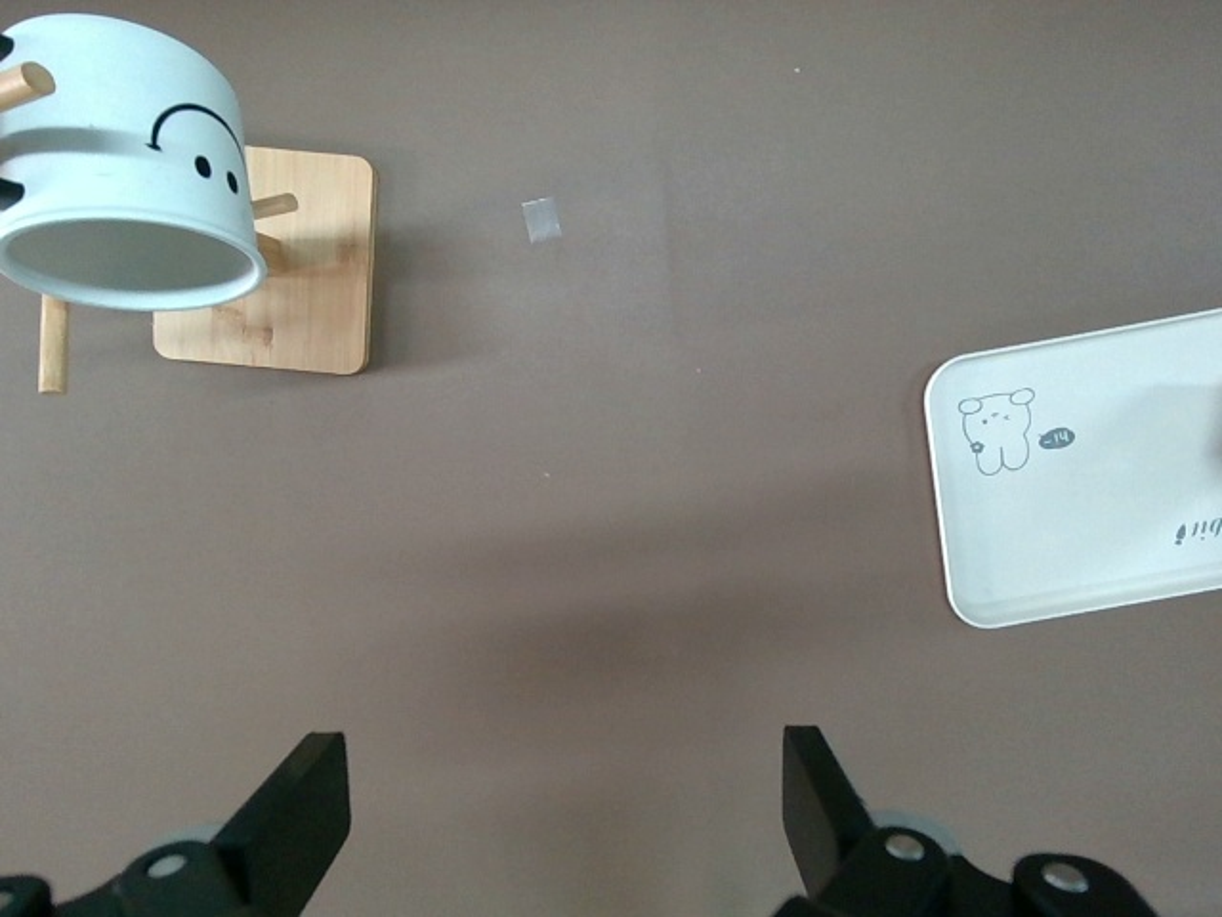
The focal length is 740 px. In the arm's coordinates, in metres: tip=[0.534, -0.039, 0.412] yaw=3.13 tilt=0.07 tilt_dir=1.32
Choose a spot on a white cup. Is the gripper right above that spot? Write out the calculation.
White cup: at (125, 163)
Where the gripper would land: (612, 465)
Gap right in the picture ≈ -0.170 m
Gap up in the picture ≈ 0.160 m
Picture right, in the arm's axes = (cos(yaw), sin(yaw)) = (cos(3.13), sin(3.13)) = (-1.000, 0.012)
Picture up, in the arm's axes = (-sin(yaw), cos(yaw)) = (-0.012, -1.000)
Move = gap right × picture right + gap up × picture up = -0.170 × (-1.000, 0.012) + 0.160 × (-0.012, -1.000) = (0.168, -0.162) m
Target = tip + move = (0.534, -0.039) + (0.168, -0.162) = (0.702, -0.201) m
Length of the move = √(0.168² + (-0.162)²) = 0.233 m
Lined up (within 0.02 m)? 0.233 ≥ 0.02, so no
